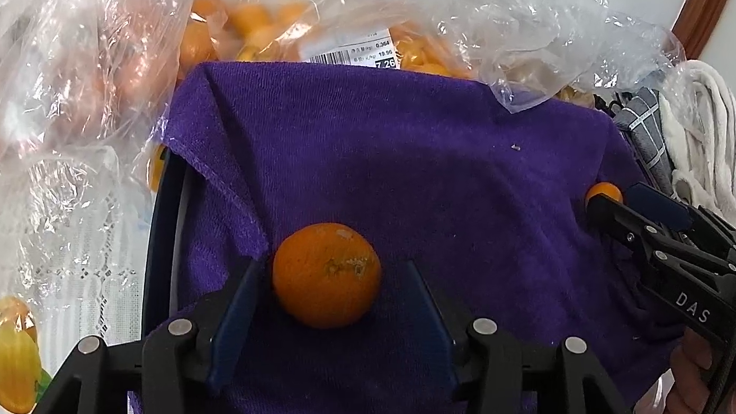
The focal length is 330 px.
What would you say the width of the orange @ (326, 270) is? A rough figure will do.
I'd put it at 4 centimeters.
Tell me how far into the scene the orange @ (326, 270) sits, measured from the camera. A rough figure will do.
11 centimeters or so.
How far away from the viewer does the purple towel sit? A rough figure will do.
Its depth is about 17 centimeters.
